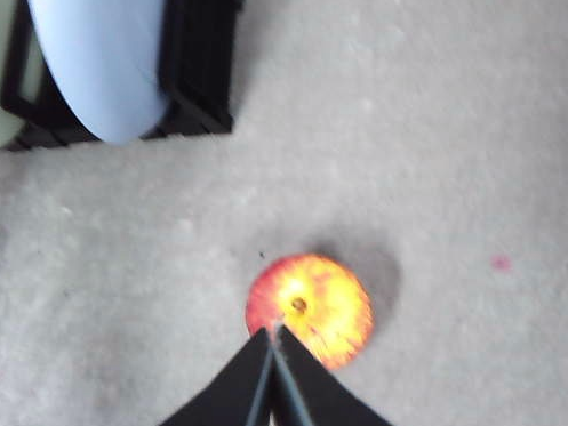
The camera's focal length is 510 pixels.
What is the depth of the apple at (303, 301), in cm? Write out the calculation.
Actual size: about 7.4 cm
Endpoints: (255, 280), (370, 331)
Size in the image = sqrt((370 - 255)^2 + (331 - 280)^2) = 126 px
Distance from the camera = focal length * actual size / size in the image = 510 * 7.4 / 126 = 30.0 cm
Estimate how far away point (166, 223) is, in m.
0.42
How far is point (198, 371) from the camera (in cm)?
38.5
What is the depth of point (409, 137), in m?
0.35
